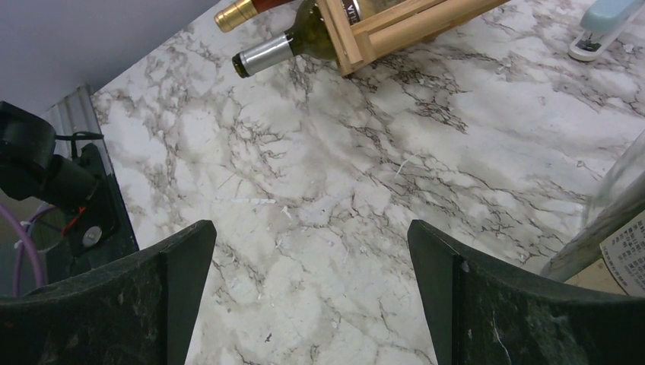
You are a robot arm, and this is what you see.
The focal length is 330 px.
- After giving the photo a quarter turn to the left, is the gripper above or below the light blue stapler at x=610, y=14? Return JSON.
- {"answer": "below"}
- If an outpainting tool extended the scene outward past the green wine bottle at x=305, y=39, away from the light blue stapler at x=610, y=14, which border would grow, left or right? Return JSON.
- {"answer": "left"}
